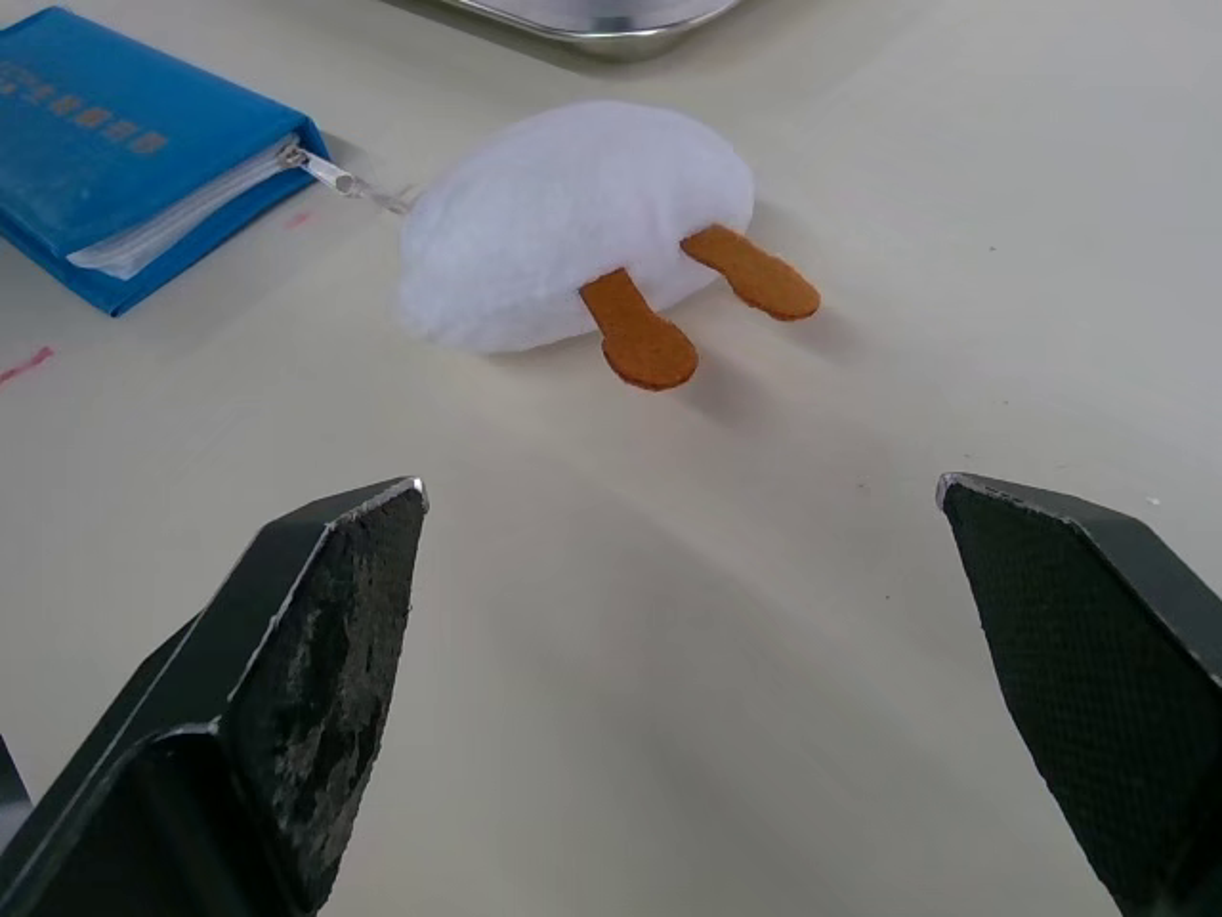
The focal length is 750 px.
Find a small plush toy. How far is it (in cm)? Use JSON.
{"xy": [600, 211], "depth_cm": 17.5}
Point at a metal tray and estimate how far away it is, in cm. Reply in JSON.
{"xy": [617, 29], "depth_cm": 27.3}
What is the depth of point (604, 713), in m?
0.130
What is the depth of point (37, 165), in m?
0.246
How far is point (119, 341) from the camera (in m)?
0.215
